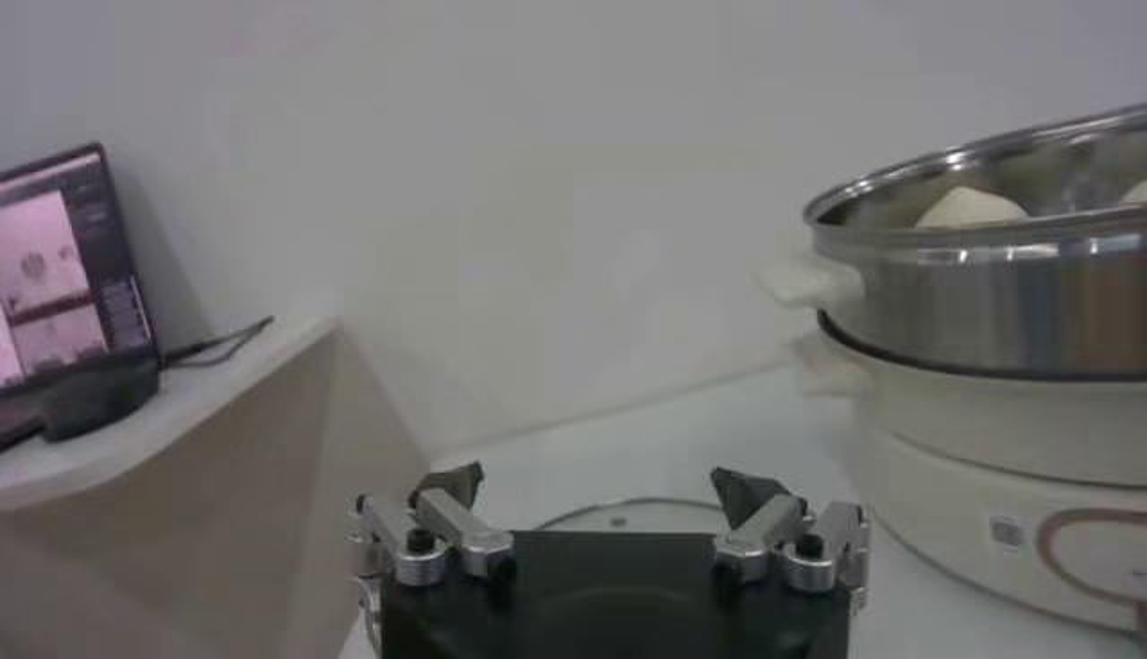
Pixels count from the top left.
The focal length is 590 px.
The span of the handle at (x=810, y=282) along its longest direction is 6.2 cm.
